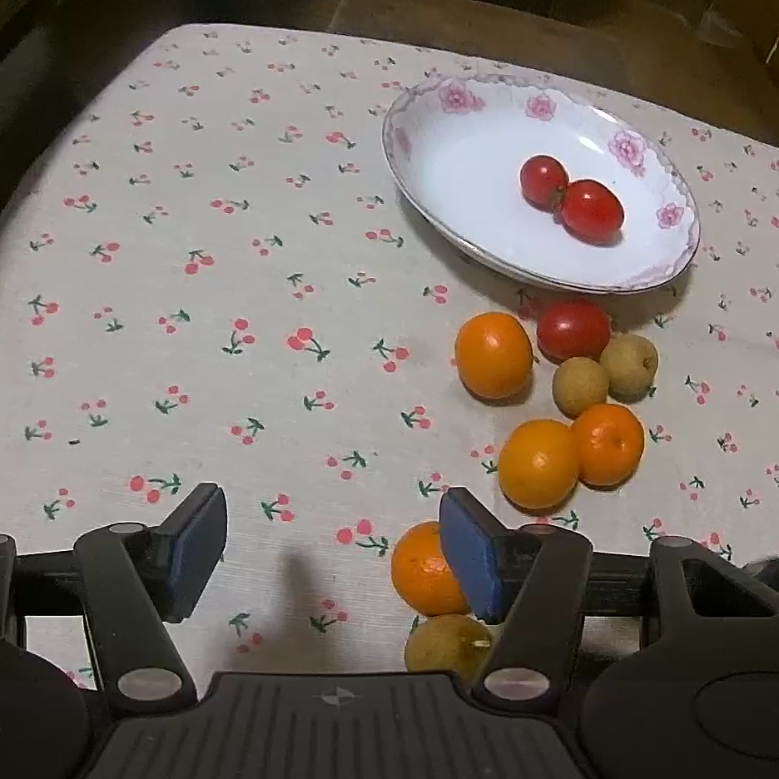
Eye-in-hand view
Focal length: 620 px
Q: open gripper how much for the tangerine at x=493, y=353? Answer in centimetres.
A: About 3.3 centimetres.
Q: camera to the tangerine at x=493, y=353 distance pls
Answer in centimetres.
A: 24.9 centimetres.
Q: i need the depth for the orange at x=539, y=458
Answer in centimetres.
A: 22.3 centimetres from the camera.
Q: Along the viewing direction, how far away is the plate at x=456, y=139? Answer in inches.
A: 14.0 inches.
